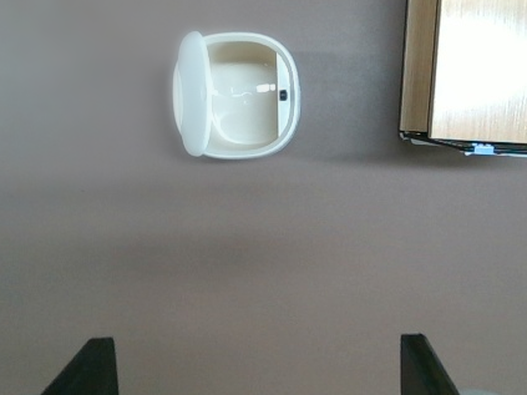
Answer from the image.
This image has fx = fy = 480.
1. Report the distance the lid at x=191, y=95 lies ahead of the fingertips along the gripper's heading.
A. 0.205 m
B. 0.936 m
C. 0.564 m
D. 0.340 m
D. 0.340 m
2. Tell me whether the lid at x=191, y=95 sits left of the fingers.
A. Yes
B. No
A. Yes
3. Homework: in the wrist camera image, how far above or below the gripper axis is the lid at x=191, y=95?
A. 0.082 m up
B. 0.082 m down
A. 0.082 m up
